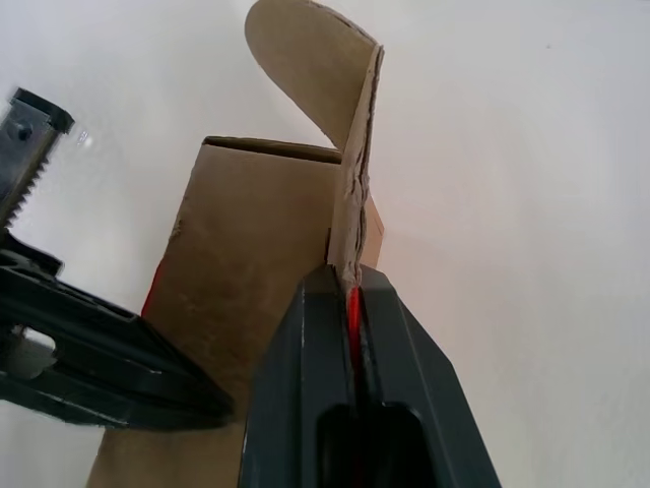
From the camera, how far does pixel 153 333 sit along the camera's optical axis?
0.375ft

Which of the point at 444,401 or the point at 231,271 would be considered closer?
the point at 444,401

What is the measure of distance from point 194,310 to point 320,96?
0.073 meters

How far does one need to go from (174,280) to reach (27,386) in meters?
0.045

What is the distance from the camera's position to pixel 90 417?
10.2 cm

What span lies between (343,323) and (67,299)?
0.082 meters

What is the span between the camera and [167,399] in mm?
108

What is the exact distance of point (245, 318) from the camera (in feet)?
0.391

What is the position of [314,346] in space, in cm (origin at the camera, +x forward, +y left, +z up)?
(6.3, 0.1, -1.6)

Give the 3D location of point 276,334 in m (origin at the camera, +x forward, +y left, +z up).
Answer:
(0.069, 0.007, -0.016)

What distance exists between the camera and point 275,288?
11.8cm

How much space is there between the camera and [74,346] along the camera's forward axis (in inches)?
4.12

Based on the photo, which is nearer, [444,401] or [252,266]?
[444,401]

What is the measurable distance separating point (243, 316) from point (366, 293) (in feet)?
0.189

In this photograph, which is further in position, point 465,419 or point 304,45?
point 304,45

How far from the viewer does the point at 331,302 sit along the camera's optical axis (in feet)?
0.235

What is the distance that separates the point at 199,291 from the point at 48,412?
0.049m

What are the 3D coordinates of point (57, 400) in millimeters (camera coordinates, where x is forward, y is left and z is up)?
(101, 66, -40)

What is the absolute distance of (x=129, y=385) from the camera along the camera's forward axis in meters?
0.106

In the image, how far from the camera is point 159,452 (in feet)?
0.391

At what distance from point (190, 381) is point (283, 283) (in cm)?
3.8
